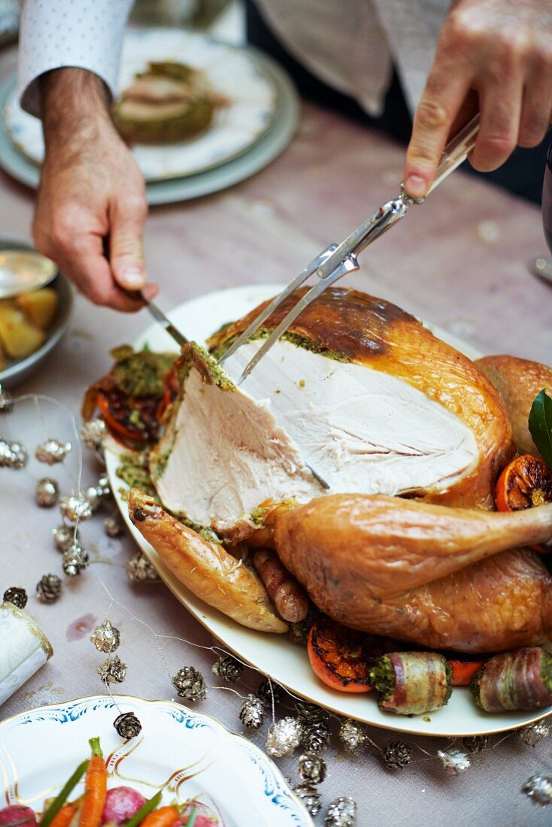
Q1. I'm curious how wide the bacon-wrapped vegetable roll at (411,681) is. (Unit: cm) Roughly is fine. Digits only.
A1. 4

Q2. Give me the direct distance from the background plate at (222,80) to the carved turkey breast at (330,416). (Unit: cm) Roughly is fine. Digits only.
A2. 58

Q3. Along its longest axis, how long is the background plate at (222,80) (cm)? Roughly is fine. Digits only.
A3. 28

